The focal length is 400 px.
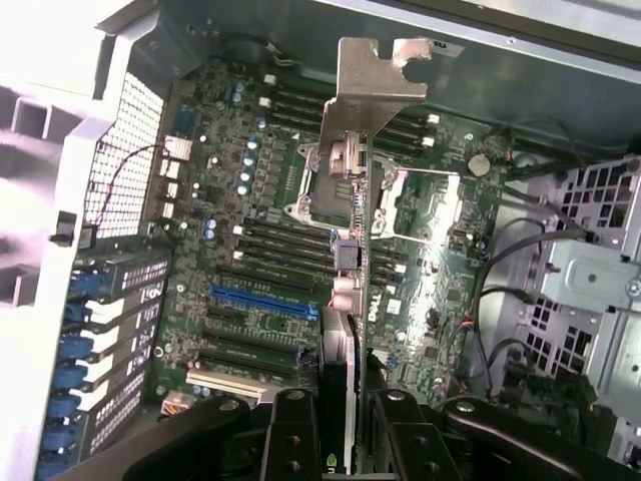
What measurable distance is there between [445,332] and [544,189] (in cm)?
17.1

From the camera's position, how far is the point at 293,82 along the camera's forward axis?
35.0 cm

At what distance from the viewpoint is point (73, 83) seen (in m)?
0.370

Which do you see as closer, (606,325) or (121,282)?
(121,282)

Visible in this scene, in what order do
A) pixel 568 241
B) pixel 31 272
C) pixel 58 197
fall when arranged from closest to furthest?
pixel 58 197
pixel 568 241
pixel 31 272

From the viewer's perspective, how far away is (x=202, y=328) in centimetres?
36.8

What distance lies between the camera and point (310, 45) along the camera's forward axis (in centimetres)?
28.8

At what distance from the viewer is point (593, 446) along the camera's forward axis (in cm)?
29.6

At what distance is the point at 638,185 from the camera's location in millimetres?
291

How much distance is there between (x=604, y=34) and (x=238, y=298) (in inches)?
12.62

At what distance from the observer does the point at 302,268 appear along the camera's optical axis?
364mm

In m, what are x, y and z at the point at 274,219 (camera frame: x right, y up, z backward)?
(-0.041, 0.023, -0.363)

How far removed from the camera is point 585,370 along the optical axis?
30.2 cm

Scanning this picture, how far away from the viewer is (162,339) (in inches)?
14.52

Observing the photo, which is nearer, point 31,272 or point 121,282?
point 121,282

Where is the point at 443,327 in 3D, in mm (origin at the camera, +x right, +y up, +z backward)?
(117, -78, -373)

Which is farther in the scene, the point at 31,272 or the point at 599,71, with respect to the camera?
the point at 31,272

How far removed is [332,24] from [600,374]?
31.7 centimetres

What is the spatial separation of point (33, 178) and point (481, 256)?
42.7 cm

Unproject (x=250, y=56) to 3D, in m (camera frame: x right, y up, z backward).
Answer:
(-0.059, 0.161, -0.335)

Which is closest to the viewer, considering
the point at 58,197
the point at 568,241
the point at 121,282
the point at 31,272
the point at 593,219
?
the point at 58,197

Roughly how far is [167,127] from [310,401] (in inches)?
11.76

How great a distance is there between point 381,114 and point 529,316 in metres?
0.343
